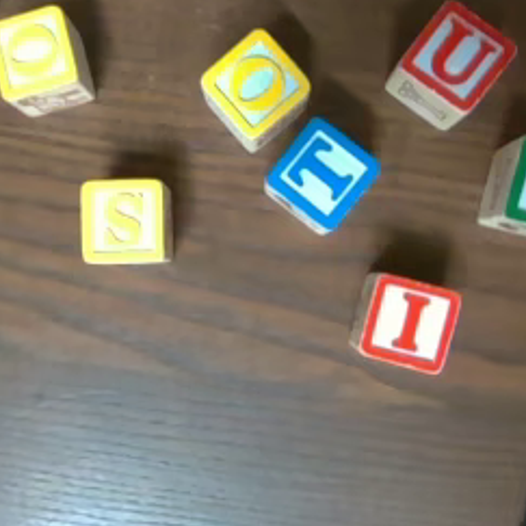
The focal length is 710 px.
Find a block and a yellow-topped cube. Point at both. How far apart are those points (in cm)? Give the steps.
Block: pixel (457, 59), depth ~ 24.3 cm
Yellow-topped cube: pixel (33, 40), depth ~ 25.8 cm
Difference across the image ~ 15.1 cm
Depth difference = 25.8 - 24.3 = 1.5 cm
Distance = sqrt(difference across the image**2 + depth difference**2) = sqrt(15.1**2 + 1.5**2) = 15.2 cm
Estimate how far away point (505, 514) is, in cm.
27.2
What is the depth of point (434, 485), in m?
0.275
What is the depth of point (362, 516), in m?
0.278
